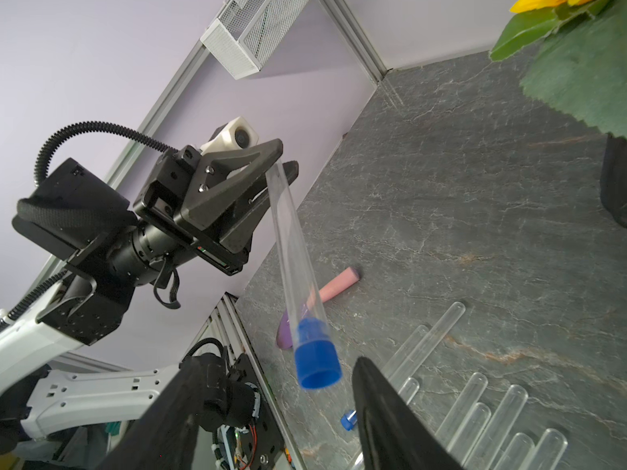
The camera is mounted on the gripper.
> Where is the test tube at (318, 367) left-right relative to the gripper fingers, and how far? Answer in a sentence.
The left-right offset of the test tube at (318, 367) with respect to the end effector is 0.5 inches to the right.
